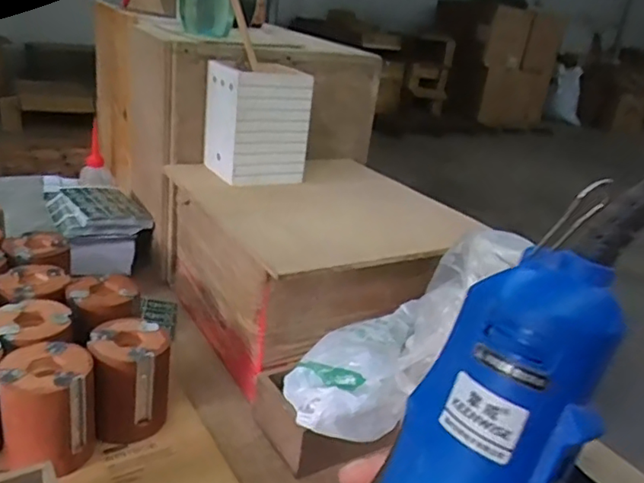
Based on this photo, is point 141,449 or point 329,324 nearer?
point 141,449

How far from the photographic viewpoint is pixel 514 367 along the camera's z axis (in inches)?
6.28

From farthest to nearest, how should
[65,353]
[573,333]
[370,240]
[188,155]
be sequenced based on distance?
[188,155] > [370,240] > [65,353] > [573,333]

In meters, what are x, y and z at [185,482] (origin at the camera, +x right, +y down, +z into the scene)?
(-0.129, 0.227, 0.553)

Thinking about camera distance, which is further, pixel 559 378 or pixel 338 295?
pixel 338 295

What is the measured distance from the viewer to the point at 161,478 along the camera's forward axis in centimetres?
55.6

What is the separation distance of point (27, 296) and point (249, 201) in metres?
0.27

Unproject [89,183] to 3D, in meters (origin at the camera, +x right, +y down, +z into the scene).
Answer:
(-0.431, -0.108, 1.087)

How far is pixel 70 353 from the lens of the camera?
0.55 meters

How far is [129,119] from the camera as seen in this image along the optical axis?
0.99m

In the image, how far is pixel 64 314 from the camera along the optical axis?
61.3 centimetres

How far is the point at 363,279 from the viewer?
667 mm

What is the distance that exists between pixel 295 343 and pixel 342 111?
420 mm

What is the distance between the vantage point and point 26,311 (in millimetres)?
606

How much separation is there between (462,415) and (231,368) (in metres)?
0.60

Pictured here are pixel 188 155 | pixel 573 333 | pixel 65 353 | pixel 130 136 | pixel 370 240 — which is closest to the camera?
pixel 573 333

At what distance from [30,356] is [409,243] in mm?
409

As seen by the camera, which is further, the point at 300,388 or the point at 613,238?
the point at 300,388

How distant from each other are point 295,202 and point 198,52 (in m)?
0.25

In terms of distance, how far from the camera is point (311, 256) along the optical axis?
24.04 inches

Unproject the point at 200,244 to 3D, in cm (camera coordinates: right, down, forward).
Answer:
(-16.2, 0.5, 78.1)

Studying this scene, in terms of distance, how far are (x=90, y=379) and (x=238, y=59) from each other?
0.47 metres

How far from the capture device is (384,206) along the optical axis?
2.505 feet
